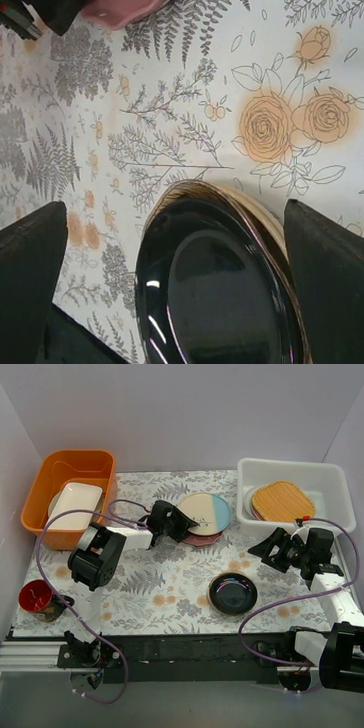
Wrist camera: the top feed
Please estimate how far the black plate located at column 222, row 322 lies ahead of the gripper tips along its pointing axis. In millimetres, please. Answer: 7 mm
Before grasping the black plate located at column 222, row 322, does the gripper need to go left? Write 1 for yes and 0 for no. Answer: 0
